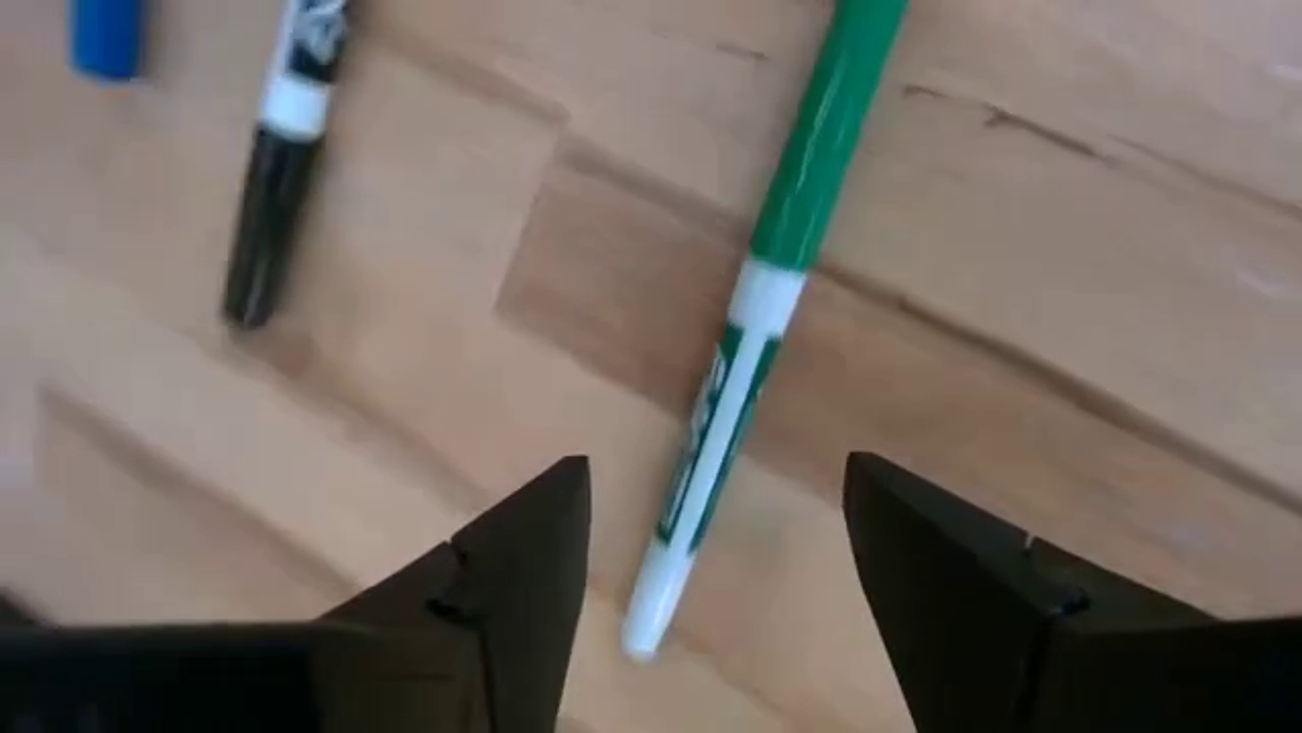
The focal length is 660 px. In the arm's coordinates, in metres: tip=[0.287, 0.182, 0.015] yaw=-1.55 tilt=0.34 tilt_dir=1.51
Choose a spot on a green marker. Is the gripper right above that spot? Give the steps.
Green marker: at (763, 306)
Spot straight below the gripper: (750, 437)
Gap right in the picture: about 0.003 m
Gap up in the picture: about 0.026 m
Picture right, in the arm's axes = (cos(yaw), sin(yaw)) = (cos(-1.55), sin(-1.55)) = (0.021, -1.000)
Picture up, in the arm's axes = (-sin(yaw), cos(yaw)) = (1.000, 0.021)
Move = gap right * picture right + gap up * picture up = 0.003 * (0.021, -1.000) + 0.026 * (1.000, 0.021) = (0.026, -0.002) m
Target = tip + move = (0.287, 0.182) + (0.026, -0.002) = (0.313, 0.180) m
Distance to move = sqrt(0.026^2 + (-0.002)^2) = 0.026 m
Lined up (within 0.02 m)? 0.026 >= 0.02, so no
